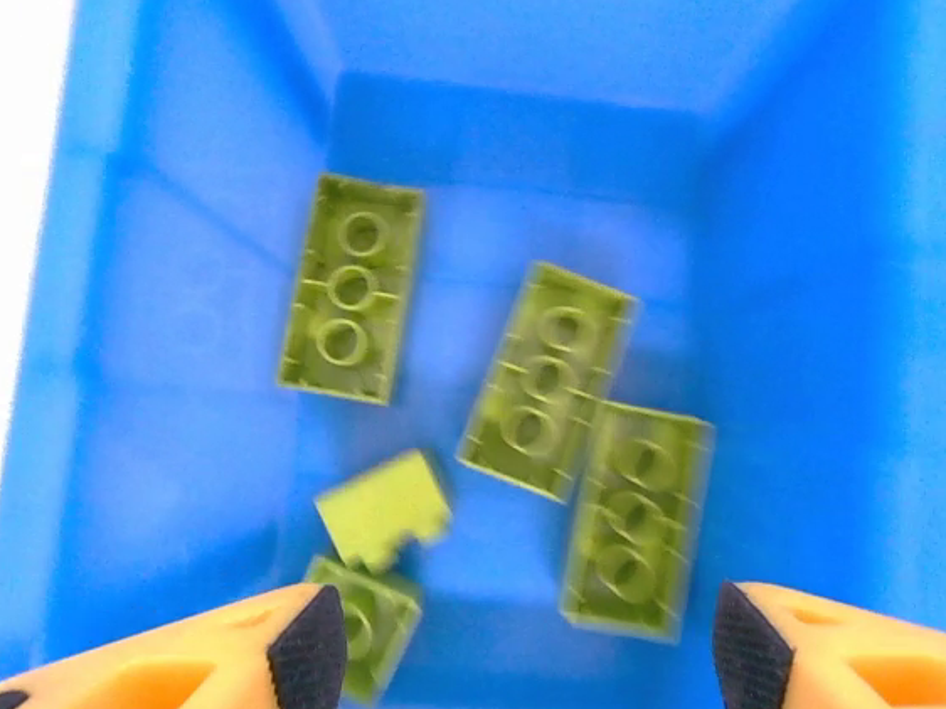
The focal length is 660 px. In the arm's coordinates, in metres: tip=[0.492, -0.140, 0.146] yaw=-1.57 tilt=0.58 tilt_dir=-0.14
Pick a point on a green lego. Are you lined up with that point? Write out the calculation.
Green lego: pixel (643, 485)
Spot straight below the gripper: (492, 524)
Error right in the image ≈ 0.044 m
Error up in the image ≈ 0.013 m
Image right, in the arm's axes = (cos(yaw), sin(yaw)) = (cos(-1.57), sin(-1.57)) = (0.001, -1.000)
Image up, in the arm's axes = (-sin(yaw), cos(yaw)) = (1.000, 0.001)
Move = error right · image right + error up · image up = 0.044 · (0.001, -1.000) + 0.013 · (1.000, 0.001) = (0.013, -0.044) m
New position = tip + move = (0.492, -0.140) + (0.013, -0.044) = (0.505, -0.184) m
Length of the move = √(0.013² + (-0.044)²) = 0.046 m
Lined up (within 0.02 m)? 0.046 ≥ 0.02, so no
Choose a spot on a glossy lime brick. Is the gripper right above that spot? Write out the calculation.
Glossy lime brick: pixel (352, 295)
Spot straight below the gripper: (492, 524)
Error right in the image ≈ -0.042 m
Error up in the image ≈ 0.070 m
Image right, in the arm's axes = (cos(yaw), sin(yaw)) = (cos(-1.57), sin(-1.57)) = (0.001, -1.000)
Image up, in the arm's axes = (-sin(yaw), cos(yaw)) = (1.000, 0.001)
Move = error right · image right + error up · image up = -0.042 · (0.001, -1.000) + 0.070 · (1.000, 0.001) = (0.070, 0.042) m
New position = tip + move = (0.492, -0.140) + (0.070, 0.042) = (0.562, -0.098) m
Length of the move = √(0.070² + 0.042²) = 0.082 m
Lined up (within 0.02 m)? 0.082 ≥ 0.02, so no
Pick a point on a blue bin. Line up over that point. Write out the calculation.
Blue bin: pixel (805, 155)
Spot straight below the gripper: (492, 524)
Error right in the image ≈ 0.071 m
Error up in the image ≈ 0.092 m
Image right, in the arm's axes = (cos(yaw), sin(yaw)) = (cos(-1.57), sin(-1.57)) = (0.001, -1.000)
Image up, in the arm's axes = (-sin(yaw), cos(yaw)) = (1.000, 0.001)
Move = error right · image right + error up · image up = 0.071 · (0.001, -1.000) + 0.092 · (1.000, 0.001) = (0.092, -0.071) m
New position = tip + move = (0.492, -0.140) + (0.092, -0.071) = (0.584, -0.211) m
Length of the move = √(0.092² + (-0.071)²) = 0.116 m
Already lined up (within 0.02 m)? 0.116 ≥ 0.02, so no
